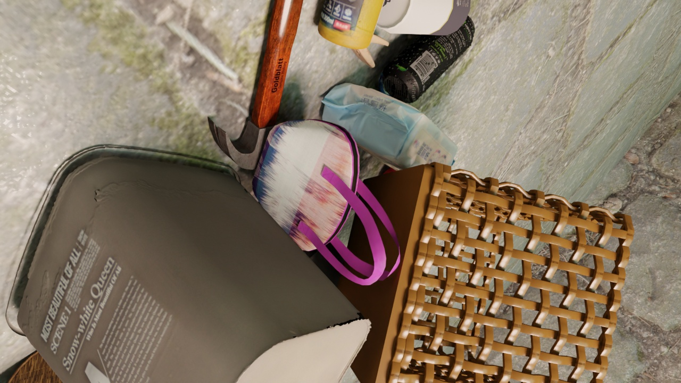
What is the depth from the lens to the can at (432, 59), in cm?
58.3
